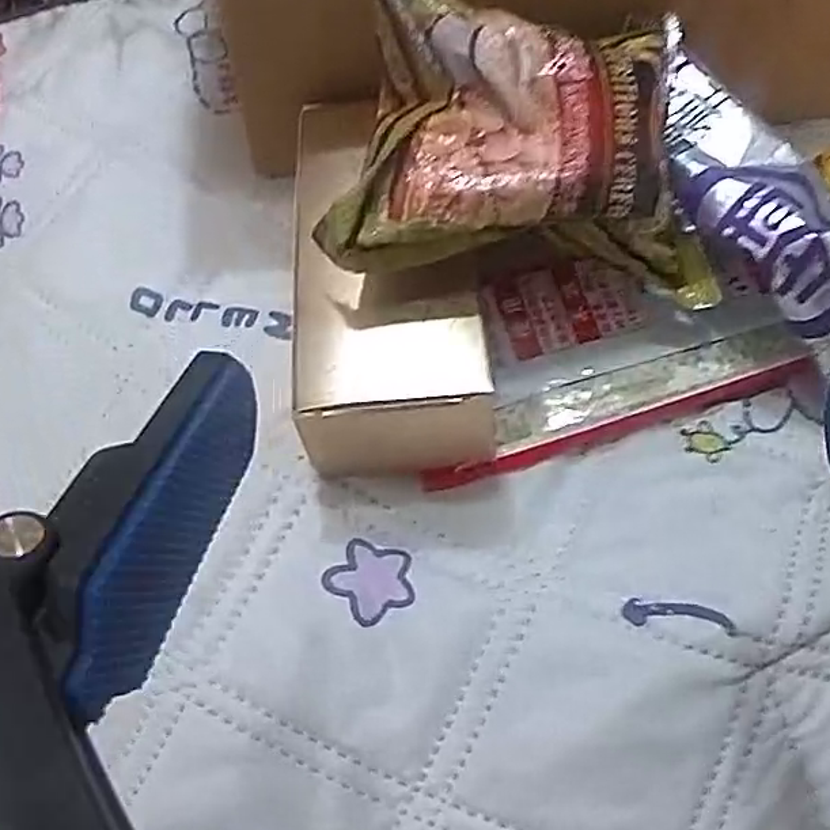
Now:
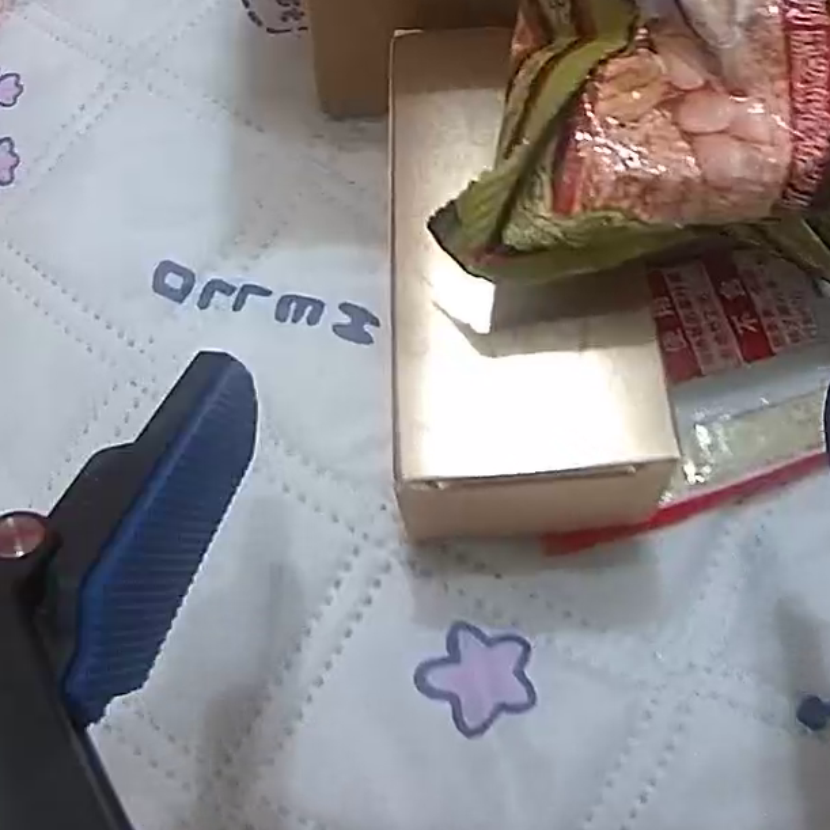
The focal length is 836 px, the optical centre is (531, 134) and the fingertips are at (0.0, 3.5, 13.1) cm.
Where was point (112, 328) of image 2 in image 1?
[100, 338]
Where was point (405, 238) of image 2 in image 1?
[306, 253]
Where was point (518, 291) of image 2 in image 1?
[377, 280]
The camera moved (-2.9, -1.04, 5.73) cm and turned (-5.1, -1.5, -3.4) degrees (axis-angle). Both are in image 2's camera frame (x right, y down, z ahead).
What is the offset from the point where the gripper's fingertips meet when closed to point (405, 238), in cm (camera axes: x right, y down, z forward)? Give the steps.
In image 1: (306, 253)
Lens distortion: too large to triangulate
Depth by eye ≈ 13.9 cm
Right of the camera = (x − centre x) × depth ÷ focal length = (405 − 531) × 13.9 ÷ 836 = -2.1 cm
Down from the camera = (y − centre y) × depth ÷ focal length = (238 − 134) × 13.9 ÷ 836 = 1.7 cm
Offset = (right, down, depth) − fingertips = (-2.1, 1.7, 13.9) − (0.0, 3.5, 13.1) = (-2.1, -1.8, 0.8) cm
Between the fingers? maybe
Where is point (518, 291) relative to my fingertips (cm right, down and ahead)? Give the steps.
In image 1: (377, 280)
Lens distortion: small
With the camera's turn undone = (377, 280) rotated by (5.1, 1.5, 3.4) degrees = (395, 195)
Parallax in x = 395 − 518 = -123 px
Pixels from centre = 395 − 531 = -136 px
Depth = (focal length × move right − pixels from centre × move ahead) ÷ parallax = (836 × (-2.9) − (-136) × 5.73) ÷ (-123) = (-2424.4 − (-779.28)) ÷ (-123) = -1645.12 ÷ (-123) = 13.4 cm
Right of the camera = (x − centre x) × depth ÷ focal length = (518 − 531) × 13.4 ÷ 836 = -0.2 cm
Down from the camera = (y − centre y) × depth ÷ focal length = (291 − 134) × 13.4 ÷ 836 = 2.5 cm
Offset = (right, down, depth) − fingertips = (-0.2, 2.5, 13.4) − (0.0, 3.5, 13.1) = (-0.2, -1.0, 0.3) cm
Between the fingers? yes
